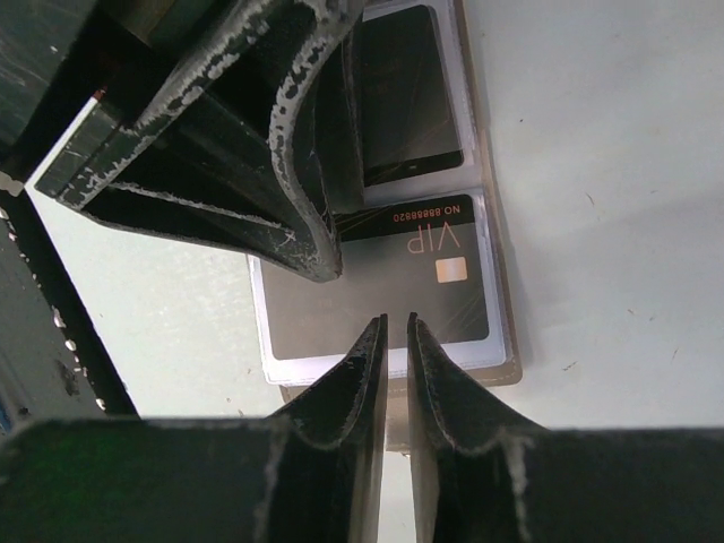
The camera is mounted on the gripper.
From where the picture was taken, pixel x=557, y=44 is about 16 centimeters away.
Looking through the camera, the dark grey VIP credit card at x=393, y=294 is about 19 centimeters away.
The segment joining pixel x=183, y=201 and the dark grey VIP credit card at x=393, y=294 has a length of 9 centimeters.
Pixel x=44, y=114 has a depth from the camera of 10 centimeters.
Looking at pixel x=258, y=344 and pixel x=42, y=179, the one further back is pixel x=258, y=344.
From the viewpoint of this photo, pixel x=677, y=256 is 17 centimeters away.
